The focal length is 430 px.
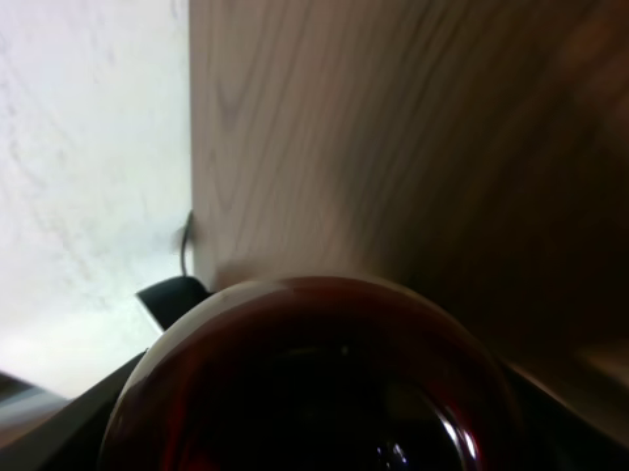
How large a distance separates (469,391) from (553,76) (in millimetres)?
55

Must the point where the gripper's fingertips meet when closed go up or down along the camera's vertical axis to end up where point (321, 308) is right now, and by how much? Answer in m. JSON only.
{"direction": "up", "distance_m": 0.022}

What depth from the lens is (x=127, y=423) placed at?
0.07 meters

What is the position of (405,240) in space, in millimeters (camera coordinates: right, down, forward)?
(26, 1, 124)

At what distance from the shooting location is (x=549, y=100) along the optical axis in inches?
2.92

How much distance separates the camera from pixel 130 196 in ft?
1.51

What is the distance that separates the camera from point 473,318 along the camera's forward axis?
4.20 inches

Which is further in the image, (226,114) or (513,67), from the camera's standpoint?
(226,114)

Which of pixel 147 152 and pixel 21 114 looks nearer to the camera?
pixel 21 114

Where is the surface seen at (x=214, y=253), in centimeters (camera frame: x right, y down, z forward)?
(-10.5, 1.8, 44.4)

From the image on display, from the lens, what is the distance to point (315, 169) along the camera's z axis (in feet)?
0.55

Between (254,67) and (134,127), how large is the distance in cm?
21.7

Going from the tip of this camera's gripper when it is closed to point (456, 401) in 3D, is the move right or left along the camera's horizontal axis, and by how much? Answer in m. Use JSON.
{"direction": "right", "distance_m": 0.023}

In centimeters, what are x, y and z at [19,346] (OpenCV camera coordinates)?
(-49.6, 18.6, 70.4)

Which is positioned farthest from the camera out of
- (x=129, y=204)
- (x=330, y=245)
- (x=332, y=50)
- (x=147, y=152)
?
(x=129, y=204)

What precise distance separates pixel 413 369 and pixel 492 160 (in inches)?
1.89

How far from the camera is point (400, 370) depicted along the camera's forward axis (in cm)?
6.7

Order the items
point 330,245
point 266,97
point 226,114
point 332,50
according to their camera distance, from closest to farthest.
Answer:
point 332,50
point 330,245
point 266,97
point 226,114

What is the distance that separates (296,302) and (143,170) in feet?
1.33

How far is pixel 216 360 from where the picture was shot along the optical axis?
0.219ft

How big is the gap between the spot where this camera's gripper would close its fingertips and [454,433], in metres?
0.04

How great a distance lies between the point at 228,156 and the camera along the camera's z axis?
0.951ft

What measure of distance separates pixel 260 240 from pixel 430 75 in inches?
7.46

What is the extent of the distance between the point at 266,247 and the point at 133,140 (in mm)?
211

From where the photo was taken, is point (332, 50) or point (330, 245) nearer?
point (332, 50)

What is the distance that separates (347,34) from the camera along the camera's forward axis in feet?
0.41

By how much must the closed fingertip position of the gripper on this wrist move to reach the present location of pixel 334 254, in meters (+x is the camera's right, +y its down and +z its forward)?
(0.009, -0.027, 0.076)
